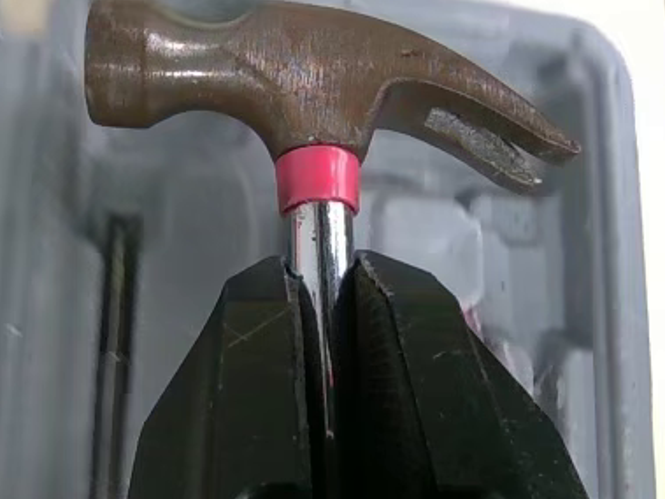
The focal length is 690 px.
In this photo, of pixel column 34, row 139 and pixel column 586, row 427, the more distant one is pixel column 586, row 427.
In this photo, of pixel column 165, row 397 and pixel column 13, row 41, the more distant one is pixel column 13, row 41.
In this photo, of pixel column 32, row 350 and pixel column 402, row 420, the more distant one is pixel column 32, row 350.
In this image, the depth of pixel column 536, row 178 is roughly 11.5 centimetres.
